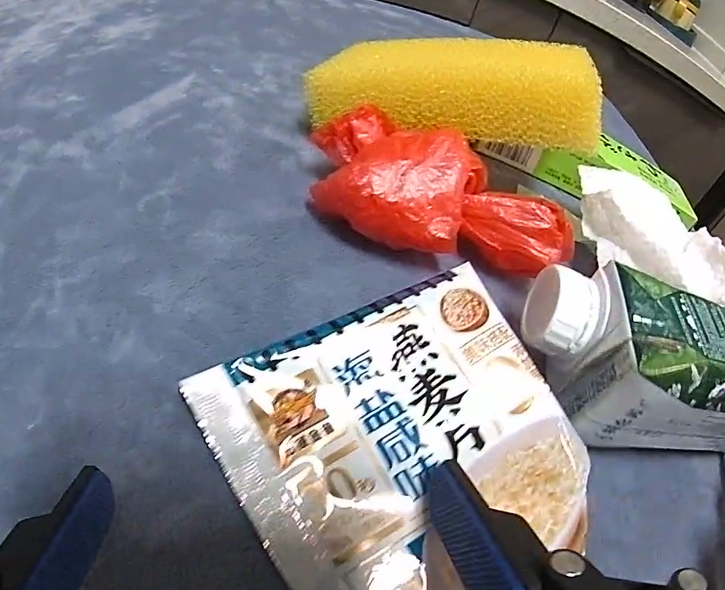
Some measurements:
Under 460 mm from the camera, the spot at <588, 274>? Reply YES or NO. YES
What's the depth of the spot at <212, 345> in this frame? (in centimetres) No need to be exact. roughly 14 cm
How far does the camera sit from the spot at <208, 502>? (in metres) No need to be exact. roughly 0.11 m
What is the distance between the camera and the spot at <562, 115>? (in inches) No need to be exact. roughly 6 in
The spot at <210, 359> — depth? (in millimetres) roughly 134 mm
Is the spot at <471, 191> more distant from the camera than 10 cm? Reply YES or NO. YES
